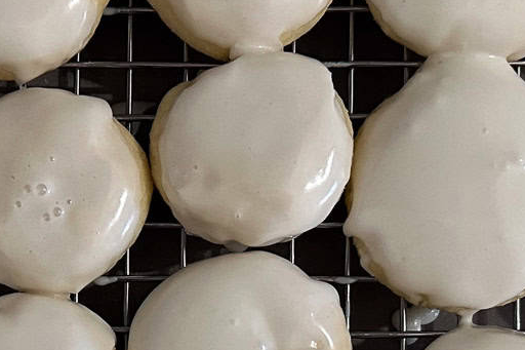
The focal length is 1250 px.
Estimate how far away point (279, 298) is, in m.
0.313
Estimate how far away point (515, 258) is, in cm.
31.4
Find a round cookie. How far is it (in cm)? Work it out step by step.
Location: (469, 187)
Edge pixels: (444, 310), (491, 56)
Apparent size = √((491 − 444)² + (310 − 56)²) = 258 px
Actual size ≈ 6.5 cm
Distance = focal length × actual size ÷ apparent size = 1250 × 6.5 ÷ 258 = 31.5 cm
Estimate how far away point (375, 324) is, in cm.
34.5
